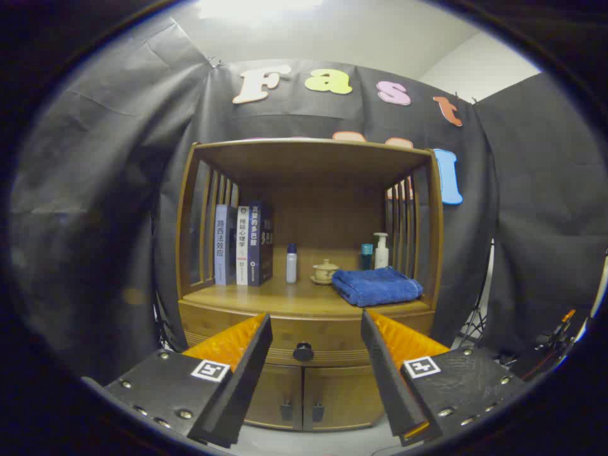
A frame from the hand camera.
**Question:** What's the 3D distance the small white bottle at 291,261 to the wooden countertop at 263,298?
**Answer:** 19.7 cm

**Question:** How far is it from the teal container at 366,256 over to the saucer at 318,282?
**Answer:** 18.1 cm

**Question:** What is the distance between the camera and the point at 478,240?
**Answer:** 73.3 cm

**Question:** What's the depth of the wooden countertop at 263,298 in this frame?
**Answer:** 43.1 cm

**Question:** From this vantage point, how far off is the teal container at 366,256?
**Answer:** 63.2 cm

